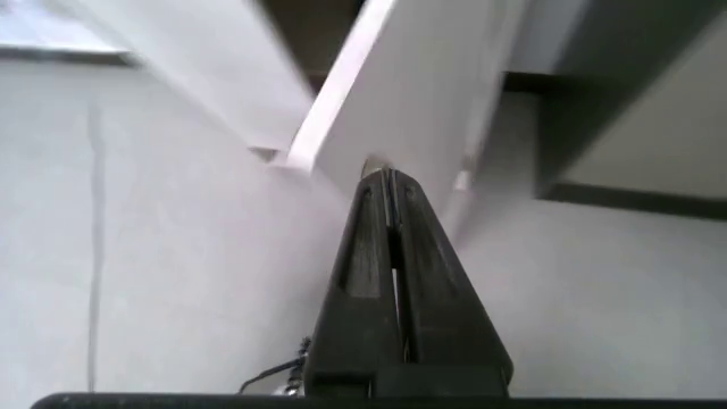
**Question:** How far away from the viewer does the spot at (176, 272) sit, in cm?
**Answer:** 105.3 centimetres

**Question:** Between the spot at (574, 152) and the spot at (557, 330), what's the distance, in cm?
**Answer:** 38.2 centimetres

**Question:** I'd like to know which is nearer the camera: the spot at (574, 152) or the spot at (641, 220).
**Answer:** the spot at (574, 152)

